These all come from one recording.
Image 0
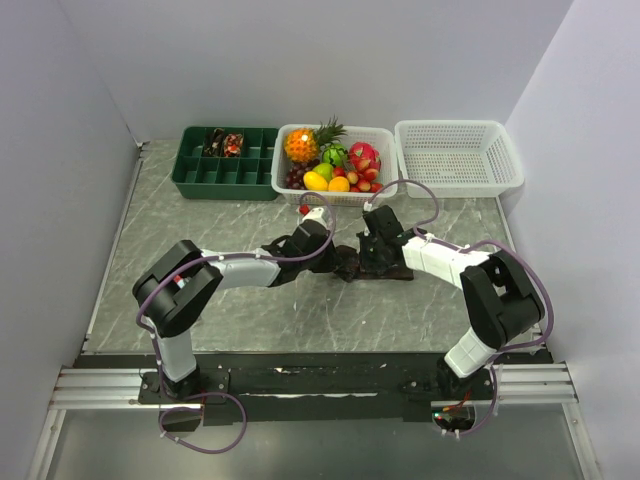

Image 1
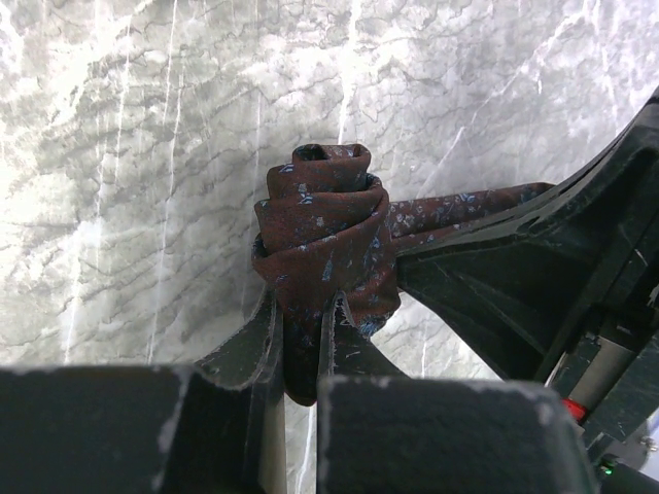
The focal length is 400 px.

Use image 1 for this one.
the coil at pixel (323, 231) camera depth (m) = 0.13
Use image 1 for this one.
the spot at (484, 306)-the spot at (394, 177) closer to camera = spot at (484, 306)
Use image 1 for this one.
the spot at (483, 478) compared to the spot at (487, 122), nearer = spot at (483, 478)
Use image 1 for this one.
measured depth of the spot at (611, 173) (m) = 0.10
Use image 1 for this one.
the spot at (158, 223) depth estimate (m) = 0.16
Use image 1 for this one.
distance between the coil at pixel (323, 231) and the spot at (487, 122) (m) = 0.17
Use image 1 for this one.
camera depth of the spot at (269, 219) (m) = 0.12
